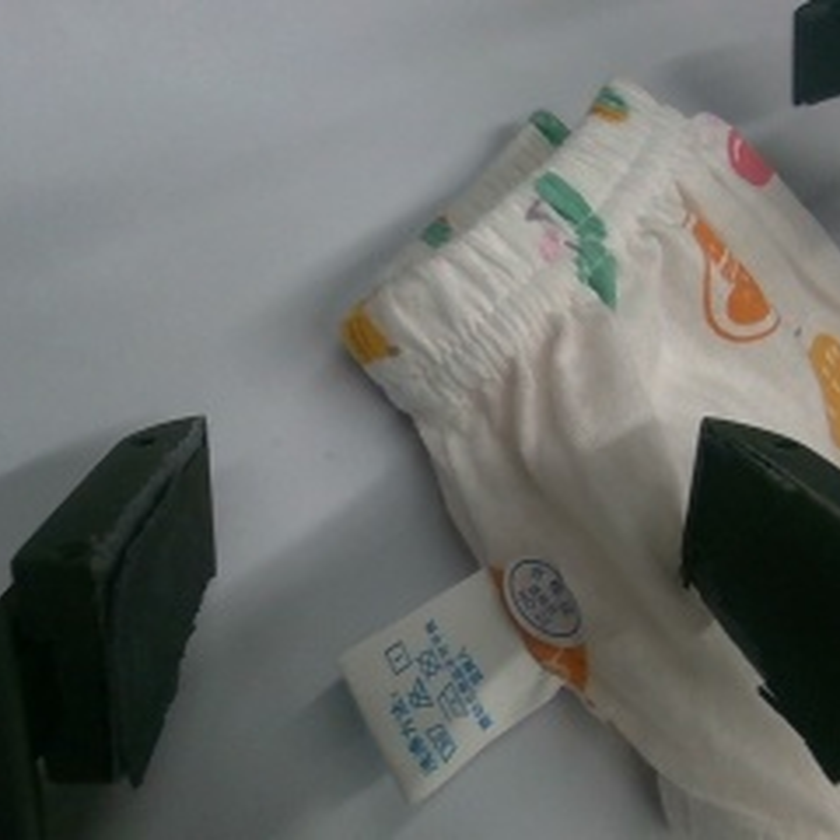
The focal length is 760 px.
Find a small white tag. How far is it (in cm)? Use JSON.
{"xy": [446, 680], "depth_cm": 10.3}
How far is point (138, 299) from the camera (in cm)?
11.9
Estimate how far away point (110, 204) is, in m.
0.125
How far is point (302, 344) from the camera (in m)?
0.128
